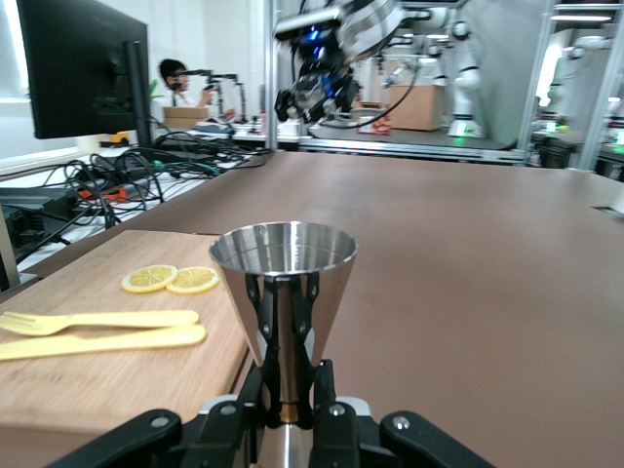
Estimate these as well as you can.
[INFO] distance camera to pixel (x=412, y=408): 27.4 cm
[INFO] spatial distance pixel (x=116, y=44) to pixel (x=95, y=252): 80.7 cm
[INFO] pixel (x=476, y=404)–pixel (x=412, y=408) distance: 5.0 cm
